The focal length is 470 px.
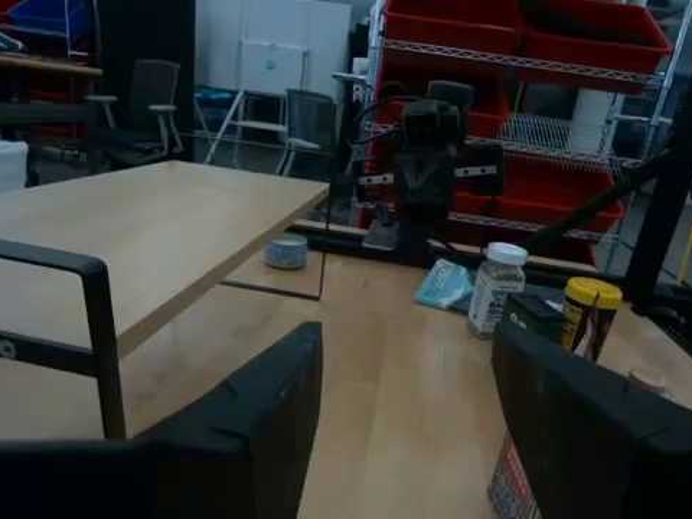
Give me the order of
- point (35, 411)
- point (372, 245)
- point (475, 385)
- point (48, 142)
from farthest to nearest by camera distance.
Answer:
point (48, 142) > point (372, 245) > point (475, 385) > point (35, 411)

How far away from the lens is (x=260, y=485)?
6.4 centimetres

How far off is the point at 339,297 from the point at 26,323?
1.411ft

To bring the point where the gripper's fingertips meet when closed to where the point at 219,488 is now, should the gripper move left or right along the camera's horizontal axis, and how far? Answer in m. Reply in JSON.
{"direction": "left", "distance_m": 0.029}

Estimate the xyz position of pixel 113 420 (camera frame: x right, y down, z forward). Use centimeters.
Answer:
(-8.5, 5.9, 17.4)

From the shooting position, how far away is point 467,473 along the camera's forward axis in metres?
0.32

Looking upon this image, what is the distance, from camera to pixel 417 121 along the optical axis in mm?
535

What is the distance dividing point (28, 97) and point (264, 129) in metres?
1.77

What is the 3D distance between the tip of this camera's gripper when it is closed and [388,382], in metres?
0.33

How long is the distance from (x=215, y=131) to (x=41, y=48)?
1360mm

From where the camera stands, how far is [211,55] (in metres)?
3.59

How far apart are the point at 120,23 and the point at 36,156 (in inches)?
44.31

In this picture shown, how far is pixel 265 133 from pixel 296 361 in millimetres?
3752

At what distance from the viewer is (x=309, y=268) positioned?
26.71 inches

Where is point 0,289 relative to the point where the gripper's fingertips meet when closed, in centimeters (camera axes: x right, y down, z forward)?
(-16.5, -0.7, 9.9)

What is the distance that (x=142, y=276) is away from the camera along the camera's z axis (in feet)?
0.79

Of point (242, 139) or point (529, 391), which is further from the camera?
point (242, 139)

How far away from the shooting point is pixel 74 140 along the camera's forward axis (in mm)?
3490

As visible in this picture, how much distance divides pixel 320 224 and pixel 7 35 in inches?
150.95

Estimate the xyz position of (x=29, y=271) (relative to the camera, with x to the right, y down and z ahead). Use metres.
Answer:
(-0.149, 0.006, 0.227)

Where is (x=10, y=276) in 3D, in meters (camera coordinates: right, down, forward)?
(-0.153, 0.008, 0.220)

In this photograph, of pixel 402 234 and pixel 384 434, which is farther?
pixel 402 234

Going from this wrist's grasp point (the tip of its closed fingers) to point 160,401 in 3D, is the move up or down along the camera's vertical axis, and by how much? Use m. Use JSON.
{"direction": "down", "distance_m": 0.090}

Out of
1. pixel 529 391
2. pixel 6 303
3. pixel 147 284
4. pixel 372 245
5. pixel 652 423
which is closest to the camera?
pixel 652 423

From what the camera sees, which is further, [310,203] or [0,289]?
[310,203]

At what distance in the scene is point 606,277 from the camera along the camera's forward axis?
74.0cm

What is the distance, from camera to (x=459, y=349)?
49.9 centimetres
